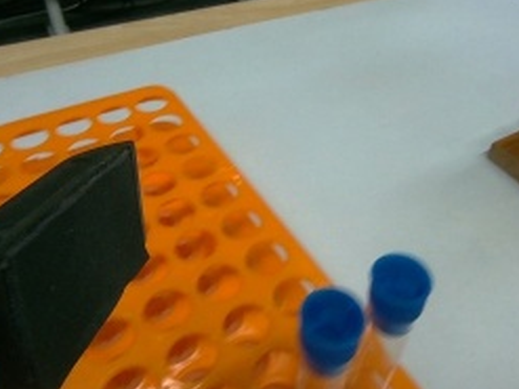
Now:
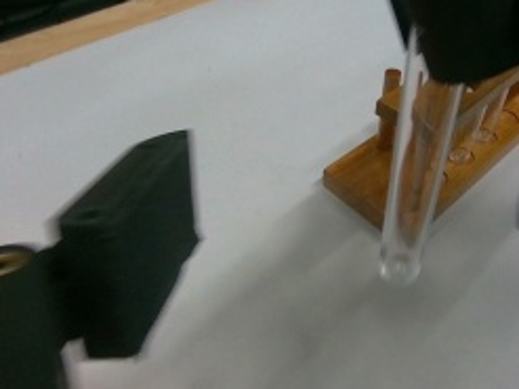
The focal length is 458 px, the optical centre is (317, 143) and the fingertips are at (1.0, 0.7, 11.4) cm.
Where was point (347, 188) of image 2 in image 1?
[512, 161]
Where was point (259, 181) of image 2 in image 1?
[431, 145]
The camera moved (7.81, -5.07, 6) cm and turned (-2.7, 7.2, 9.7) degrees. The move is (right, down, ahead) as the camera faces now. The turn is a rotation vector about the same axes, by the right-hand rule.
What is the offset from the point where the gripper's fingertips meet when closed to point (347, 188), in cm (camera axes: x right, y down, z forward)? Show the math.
Match in image 1: (512, 161)
Lens distortion: small
Corrected for the turn = (512, 161) rotated by (2.7, -7.2, -9.7) degrees = (446, 112)
Disparity in x = 446 - 347 = 99 px
Pixels from centre = 446 - 317 = 129 px
Depth = (focal length * move right - pixels from centre * move ahead) / disparity = (458 * 7.81 - 129 * 6) / 99 = (3576.98 - 774) / 99 = 2802.98 / 99 = 28.3 cm
Right of the camera = (x - centre x) * depth / focal length = (347 - 317) * 28.3 / 458 = 1.9 cm
Down from the camera = (y - centre y) * depth / focal length = (188 - 143) * 28.3 / 458 = 2.8 cm
From the fingertips = (right, down, depth) - fingertips = (1.9, 2.8, 28.3) - (1.0, 0.7, 11.4) = (0.9, 2.1, 16.9) cm
Would closing now pinch that exact spot? no
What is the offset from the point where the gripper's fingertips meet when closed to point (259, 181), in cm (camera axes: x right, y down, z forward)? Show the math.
Match in image 1: (431, 145)
Lens distortion: small
Corrected for the turn = (431, 145) rotated by (2.7, -7.2, -9.7) degrees = (369, 110)
Disparity in x = 369 - 259 = 110 px
Pixels from centre = 369 - 317 = 52 px
Depth = (focal length * move right - pixels from centre * move ahead) / disparity = (458 * 7.81 - 52 * 6) / 110 = (3576.98 - 312) / 110 = 3264.98 / 110 = 29.7 cm
Right of the camera = (x - centre x) * depth / focal length = (259 - 317) * 29.7 / 458 = -3.8 cm
Down from the camera = (y - centre y) * depth / focal length = (181 - 143) * 29.7 / 458 = 2.5 cm
From the fingertips = (right, down, depth) - fingertips = (-3.8, 2.5, 29.7) - (1.0, 0.7, 11.4) = (-4.8, 1.8, 18.3) cm
Would closing now pinch that exact spot? no
